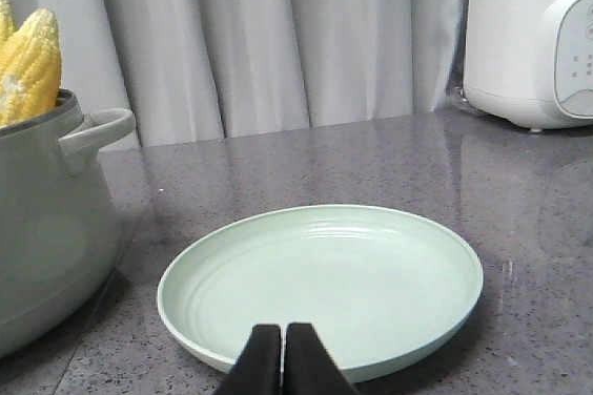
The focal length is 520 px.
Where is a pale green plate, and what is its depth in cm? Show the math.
Location: (385, 282)
Opposite edges: (162, 277), (474, 303)
Apparent size = √((474 - 162)² + (303 - 277)²) = 313 px
Actual size ≈ 18.9 cm
Depth = focal length · actual size / apparent size = 520 · 18.9 / 313 = 31.4 cm
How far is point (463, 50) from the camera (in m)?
0.731
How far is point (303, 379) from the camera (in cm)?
9.1
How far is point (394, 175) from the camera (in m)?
0.550
